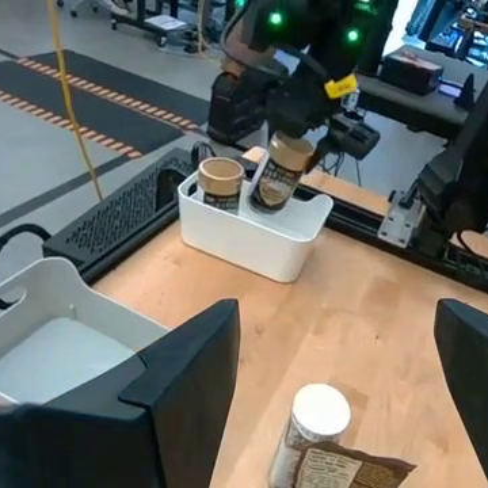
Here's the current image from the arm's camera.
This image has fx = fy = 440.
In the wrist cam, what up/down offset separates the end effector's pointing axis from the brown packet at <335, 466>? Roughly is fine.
Down by 20 centimeters
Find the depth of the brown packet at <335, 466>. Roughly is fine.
Around 32 centimeters
